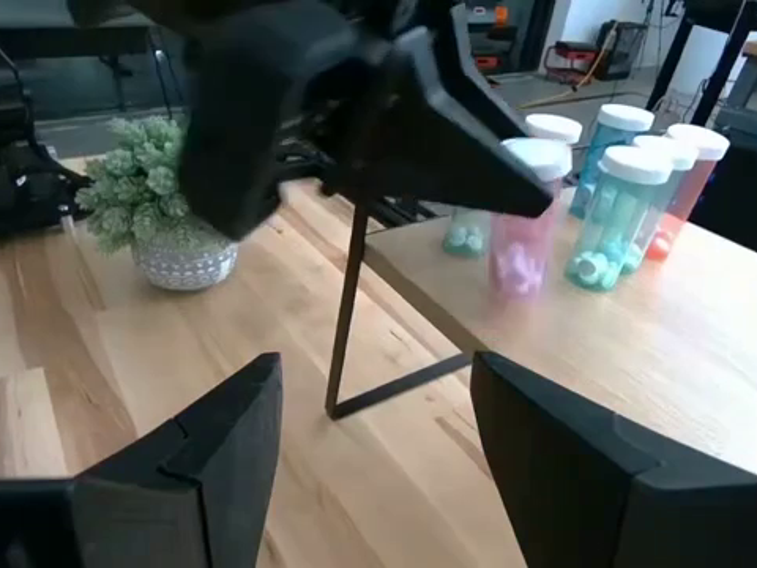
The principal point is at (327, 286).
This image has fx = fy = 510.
Taking the camera as the origin, where is the plant? Express it as x, y, z in inches along x right, y down, z forward. (-6.1, -2.5, 15.4)
